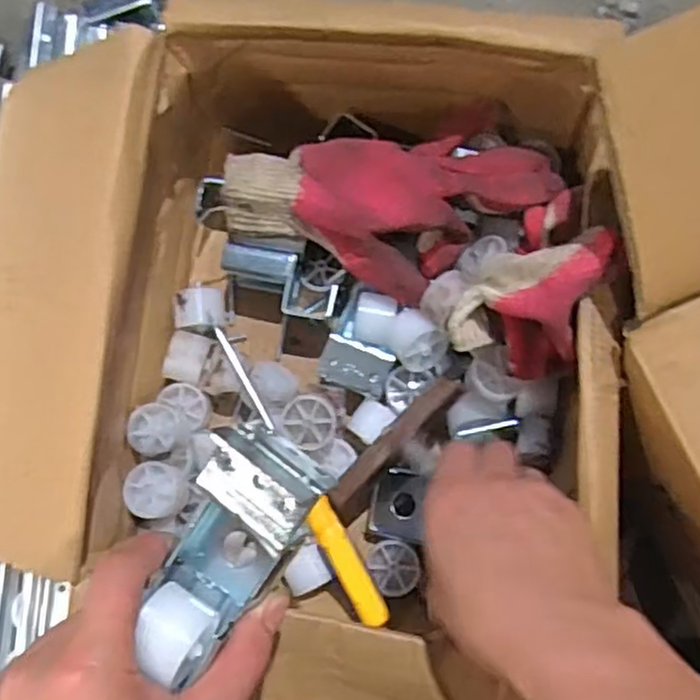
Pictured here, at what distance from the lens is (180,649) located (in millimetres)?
276

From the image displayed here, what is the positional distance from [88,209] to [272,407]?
0.167 m

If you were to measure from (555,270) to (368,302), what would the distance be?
0.148 meters

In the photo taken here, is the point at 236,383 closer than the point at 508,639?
No

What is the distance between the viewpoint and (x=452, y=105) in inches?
18.76

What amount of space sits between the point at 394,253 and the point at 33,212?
0.220 metres

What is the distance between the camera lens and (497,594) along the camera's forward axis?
0.299m

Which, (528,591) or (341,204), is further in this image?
(341,204)

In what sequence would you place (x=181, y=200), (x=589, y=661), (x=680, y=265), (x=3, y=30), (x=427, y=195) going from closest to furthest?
(x=589, y=661) → (x=680, y=265) → (x=427, y=195) → (x=181, y=200) → (x=3, y=30)

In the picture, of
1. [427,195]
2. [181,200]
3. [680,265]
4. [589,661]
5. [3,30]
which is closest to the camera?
[589,661]

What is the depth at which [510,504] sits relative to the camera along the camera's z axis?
1.081ft

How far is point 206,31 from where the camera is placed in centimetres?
42.3

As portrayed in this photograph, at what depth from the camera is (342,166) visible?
1.480 ft

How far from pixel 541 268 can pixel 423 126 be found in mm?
171

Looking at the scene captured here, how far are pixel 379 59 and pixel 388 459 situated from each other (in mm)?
256

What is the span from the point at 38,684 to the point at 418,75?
0.397m

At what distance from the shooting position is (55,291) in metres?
0.400

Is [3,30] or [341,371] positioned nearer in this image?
[341,371]

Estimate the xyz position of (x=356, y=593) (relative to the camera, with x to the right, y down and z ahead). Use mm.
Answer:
(4, 147, 426)

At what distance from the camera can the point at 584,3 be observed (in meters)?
0.563

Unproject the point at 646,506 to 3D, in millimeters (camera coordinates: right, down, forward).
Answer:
(195, 103, 464)

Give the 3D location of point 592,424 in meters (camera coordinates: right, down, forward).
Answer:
(0.126, 0.039, 0.368)

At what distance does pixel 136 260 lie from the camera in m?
0.433
